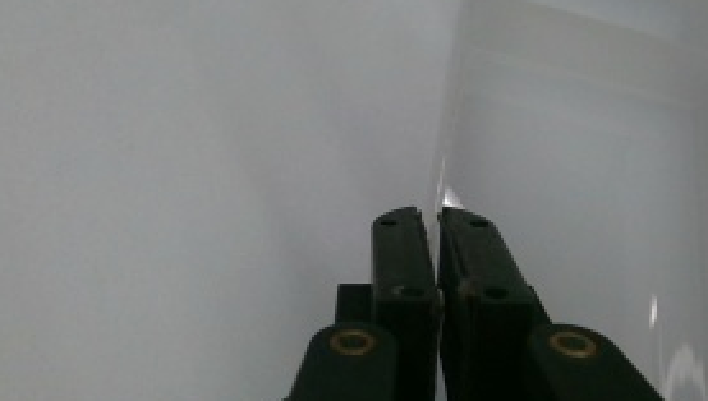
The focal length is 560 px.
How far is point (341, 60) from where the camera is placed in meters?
0.153

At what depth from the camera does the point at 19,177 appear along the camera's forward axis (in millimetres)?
133

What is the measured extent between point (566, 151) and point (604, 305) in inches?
1.33

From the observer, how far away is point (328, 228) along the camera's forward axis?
0.440 ft

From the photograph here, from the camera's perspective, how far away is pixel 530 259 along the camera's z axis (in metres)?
0.108

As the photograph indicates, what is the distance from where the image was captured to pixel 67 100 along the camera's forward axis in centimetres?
14.1

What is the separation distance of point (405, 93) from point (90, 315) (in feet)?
0.307

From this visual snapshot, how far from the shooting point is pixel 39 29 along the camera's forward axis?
0.149 metres

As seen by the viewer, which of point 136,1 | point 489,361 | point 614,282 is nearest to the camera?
point 489,361

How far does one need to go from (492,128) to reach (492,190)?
1.6 centimetres

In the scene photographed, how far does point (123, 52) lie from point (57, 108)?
2.2 cm

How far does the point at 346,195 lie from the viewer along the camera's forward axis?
0.138 meters

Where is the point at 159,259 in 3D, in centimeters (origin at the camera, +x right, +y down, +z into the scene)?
(-4.4, 1.3, 12.8)

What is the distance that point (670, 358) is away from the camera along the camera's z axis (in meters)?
0.105

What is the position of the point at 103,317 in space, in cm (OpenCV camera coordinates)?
(-5.4, 2.6, 12.2)

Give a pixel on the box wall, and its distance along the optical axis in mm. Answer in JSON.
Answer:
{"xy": [612, 146], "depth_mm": 122}

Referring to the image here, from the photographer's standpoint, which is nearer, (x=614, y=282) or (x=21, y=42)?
(x=614, y=282)

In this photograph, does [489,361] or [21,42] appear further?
[21,42]
